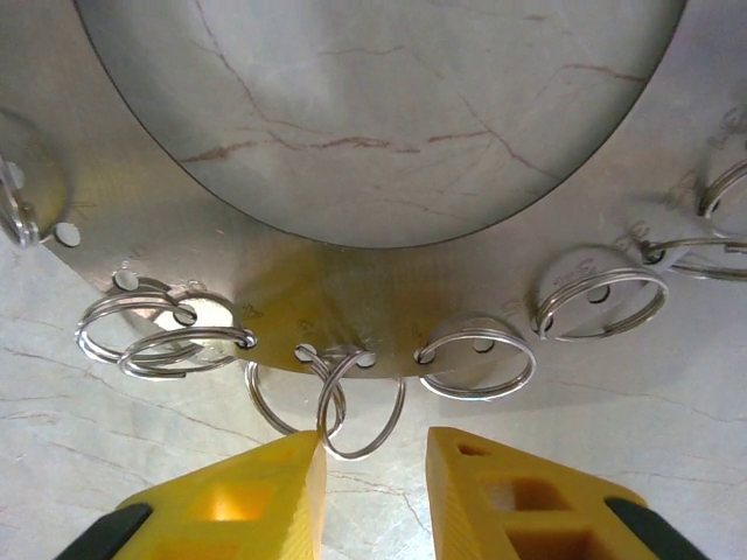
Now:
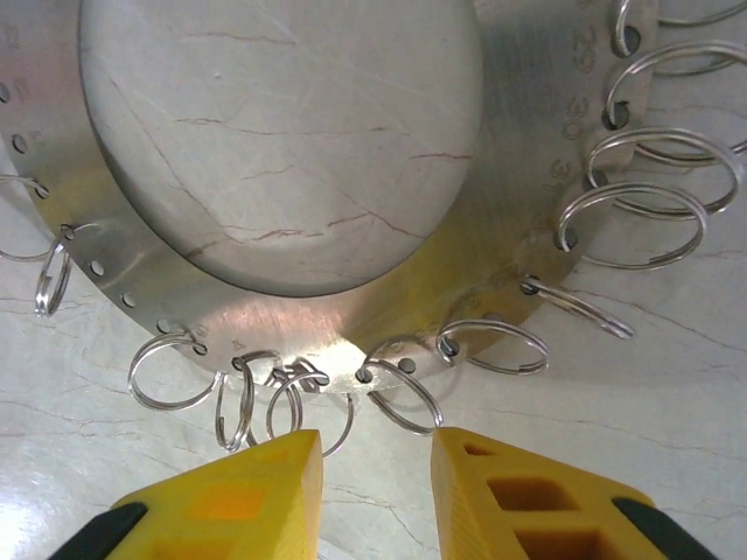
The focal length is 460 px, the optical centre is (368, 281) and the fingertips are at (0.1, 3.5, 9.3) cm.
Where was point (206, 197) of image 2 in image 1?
[252, 72]
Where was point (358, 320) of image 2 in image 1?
[440, 284]
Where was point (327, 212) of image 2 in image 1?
[433, 122]
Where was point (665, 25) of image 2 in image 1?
out of view
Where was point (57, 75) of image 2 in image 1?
out of view
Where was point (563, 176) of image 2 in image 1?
[732, 130]
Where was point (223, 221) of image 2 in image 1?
[272, 112]
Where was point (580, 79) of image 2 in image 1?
out of view
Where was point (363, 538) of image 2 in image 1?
[359, 531]
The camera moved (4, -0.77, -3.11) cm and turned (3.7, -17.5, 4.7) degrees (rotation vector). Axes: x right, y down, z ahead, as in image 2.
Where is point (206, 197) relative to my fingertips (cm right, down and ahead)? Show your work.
Same point in image 1: (252, 72)
Lens distortion: small
Corrected for the turn = (252, 72) rotated by (-3.7, 17.5, -4.7) degrees = (381, 117)
Shift in x = 381 − 206 = 175 px
Pixels from centre = 381 − 368 = 13 px
Depth = (focal length × move right − pixels from centre × move ahead) ÷ shift = (460 × 4 − 13 × (-3.11)) ÷ 175 = (1840 − (-40.43)) ÷ 175 = 1880.43 ÷ 175 = 10.7 cm
Right of the camera = (x − centre x) × depth ÷ focal length = (206 − 368) × 10.7 ÷ 460 = -3.8 cm
Down from the camera = (y − centre y) × depth ÷ focal length = (197 − 281) × 10.7 ÷ 460 = -2.0 cm
Offset = (right, down, depth) − fingertips = (-3.8, -2.0, 10.7) − (0.1, 3.5, 9.3) = (-3.9, -5.5, 1.4) cm
Between the fingers? no
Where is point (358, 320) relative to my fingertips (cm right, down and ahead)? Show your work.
Same point in image 1: (440, 284)
Lens distortion: small
Corrected for the turn = (440, 284) rotated by (-3.7, 17.5, -4.7) degrees = (598, 303)
Shift in x = 598 − 358 = 240 px
Pixels from centre = 598 − 368 = 230 px
Depth = (focal length × move right − pixels from centre × move ahead) ÷ shift = (460 × 4 − 230 × (-3.11)) ÷ 240 = (1840 − (-715.3)) ÷ 240 = 2555.3 ÷ 240 = 10.6 cm
Right of the camera = (x − centre x) × depth ÷ focal length = (358 − 368) × 10.6 ÷ 460 = -0.2 cm
Down from the camera = (y − centre y) × depth ÷ focal length = (320 − 281) × 10.6 ÷ 460 = 0.9 cm
Offset = (right, down, depth) − fingertips = (-0.2, 0.9, 10.6) − (0.1, 3.5, 9.3) = (-0.3, -2.6, 1.3) cm
Between the fingers? no
